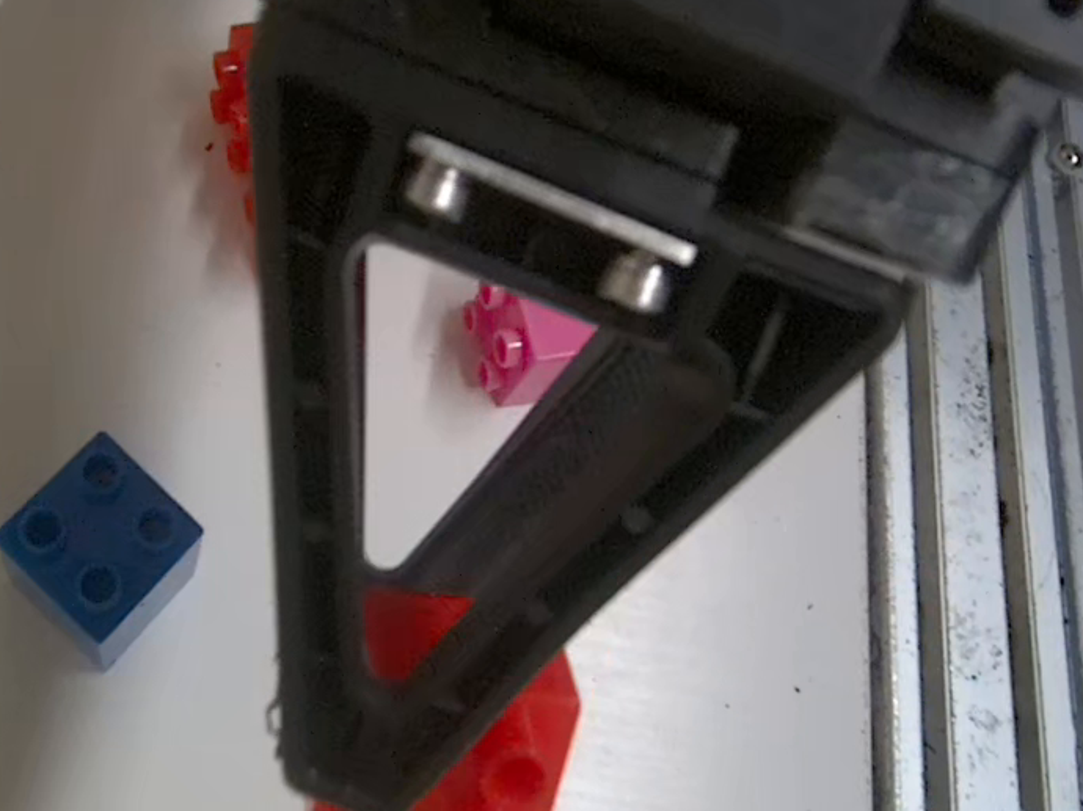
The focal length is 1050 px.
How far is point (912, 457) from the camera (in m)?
0.33
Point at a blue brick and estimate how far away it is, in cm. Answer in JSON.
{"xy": [94, 540], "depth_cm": 22.3}
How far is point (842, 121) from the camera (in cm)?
9.1
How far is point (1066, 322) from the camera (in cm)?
35.3
